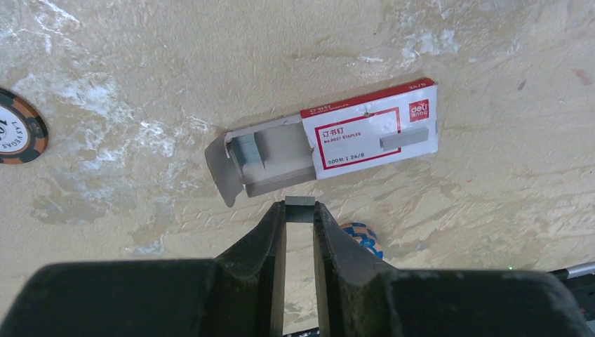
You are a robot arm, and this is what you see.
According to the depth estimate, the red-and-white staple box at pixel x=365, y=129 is 6.1in from the camera.
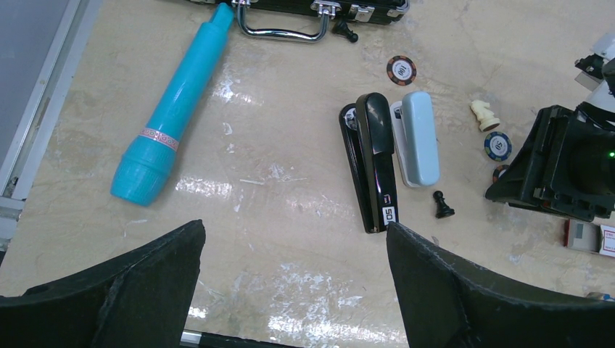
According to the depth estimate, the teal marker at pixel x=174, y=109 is 12.0in from the camera.
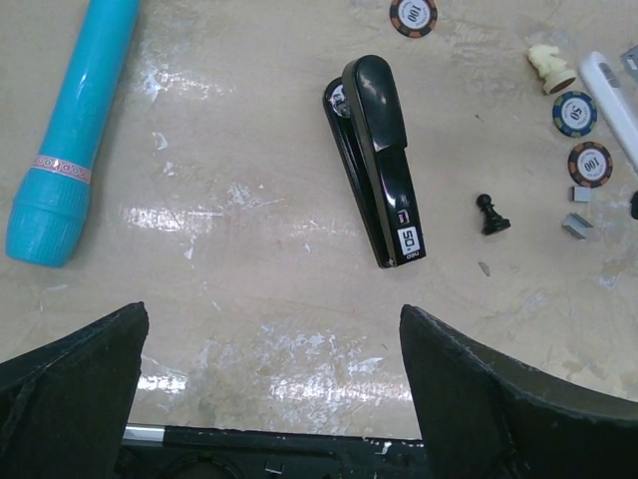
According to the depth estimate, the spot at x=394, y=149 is 11.3in from the camera.
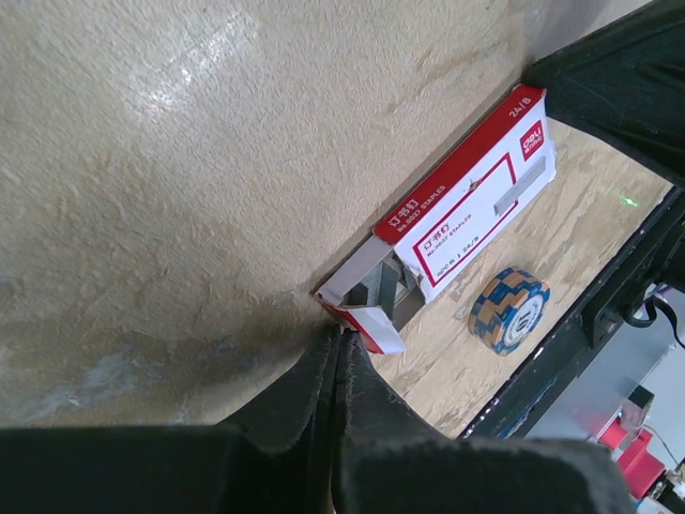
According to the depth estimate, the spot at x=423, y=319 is 7.3in from the camera.
